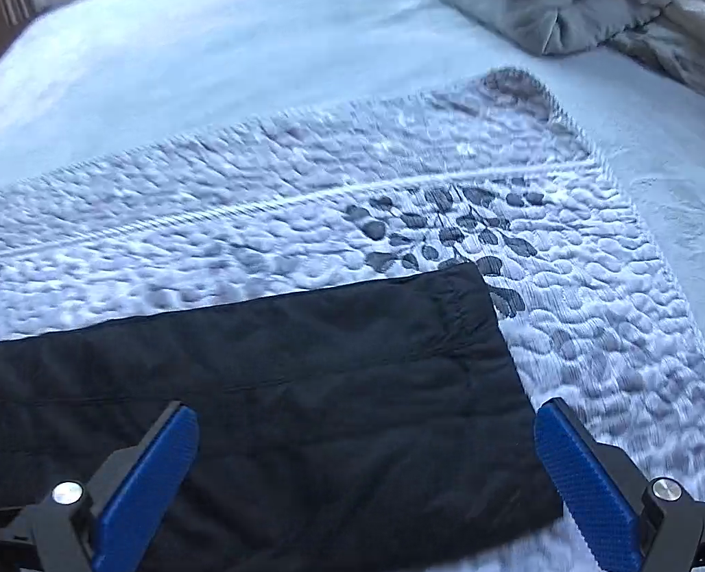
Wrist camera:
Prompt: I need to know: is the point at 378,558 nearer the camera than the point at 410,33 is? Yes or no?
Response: Yes.

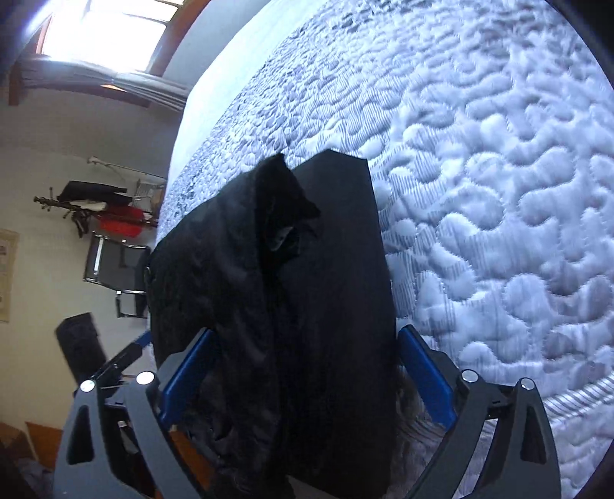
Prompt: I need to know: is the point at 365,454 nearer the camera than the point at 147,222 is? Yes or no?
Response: Yes.

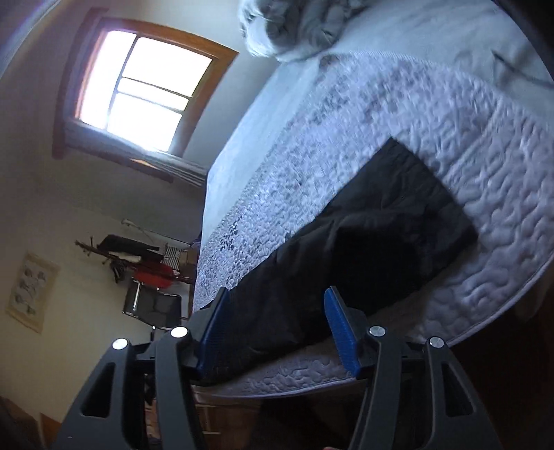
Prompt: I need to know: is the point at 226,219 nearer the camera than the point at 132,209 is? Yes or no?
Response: Yes.

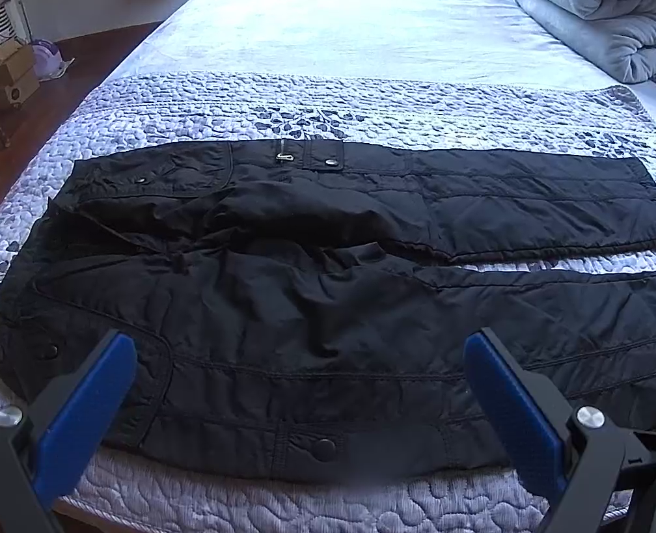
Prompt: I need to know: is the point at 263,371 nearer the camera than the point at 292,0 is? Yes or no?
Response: Yes.

